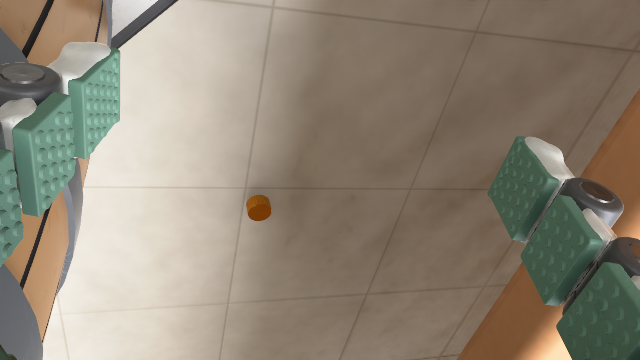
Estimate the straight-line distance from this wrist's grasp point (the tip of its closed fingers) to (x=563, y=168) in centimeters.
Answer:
6.9

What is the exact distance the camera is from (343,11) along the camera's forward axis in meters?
0.91

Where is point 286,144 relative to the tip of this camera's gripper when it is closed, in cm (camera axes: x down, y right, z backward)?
(-6.1, -7.3, -93.0)

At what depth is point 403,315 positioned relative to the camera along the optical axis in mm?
1647

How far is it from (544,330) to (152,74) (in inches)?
31.74

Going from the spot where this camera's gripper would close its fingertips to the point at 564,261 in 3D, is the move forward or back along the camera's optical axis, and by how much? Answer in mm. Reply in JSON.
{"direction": "back", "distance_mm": 31}

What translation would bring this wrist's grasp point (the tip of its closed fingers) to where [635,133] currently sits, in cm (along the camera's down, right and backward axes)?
(-0.6, 14.7, -8.3)

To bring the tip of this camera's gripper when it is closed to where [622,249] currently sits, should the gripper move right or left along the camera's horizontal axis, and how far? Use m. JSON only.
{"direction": "right", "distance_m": 0.066}

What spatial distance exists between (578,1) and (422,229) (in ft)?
2.18

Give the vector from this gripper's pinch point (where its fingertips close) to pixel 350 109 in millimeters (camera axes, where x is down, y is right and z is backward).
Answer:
(-134, 65, -910)

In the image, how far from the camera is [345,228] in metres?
1.30

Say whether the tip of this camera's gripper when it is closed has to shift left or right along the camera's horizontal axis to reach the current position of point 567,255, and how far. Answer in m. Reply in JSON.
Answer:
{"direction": "right", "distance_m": 0.058}

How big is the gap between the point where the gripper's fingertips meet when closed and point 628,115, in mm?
171

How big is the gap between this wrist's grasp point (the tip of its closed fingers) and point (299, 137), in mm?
931

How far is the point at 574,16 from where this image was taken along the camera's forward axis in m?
1.04

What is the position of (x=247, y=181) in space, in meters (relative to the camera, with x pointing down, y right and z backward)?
(0.003, -0.163, -1.121)

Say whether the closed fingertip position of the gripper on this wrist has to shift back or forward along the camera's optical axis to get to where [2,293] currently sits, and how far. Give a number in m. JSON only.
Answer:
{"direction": "forward", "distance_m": 0.057}

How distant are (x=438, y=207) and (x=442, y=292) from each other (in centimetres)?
41.0

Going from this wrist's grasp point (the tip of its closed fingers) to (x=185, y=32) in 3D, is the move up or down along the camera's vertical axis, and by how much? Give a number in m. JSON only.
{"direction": "up", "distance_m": 0.242}

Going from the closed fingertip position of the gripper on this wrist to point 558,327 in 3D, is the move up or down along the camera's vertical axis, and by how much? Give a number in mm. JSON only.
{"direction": "down", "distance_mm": 50}
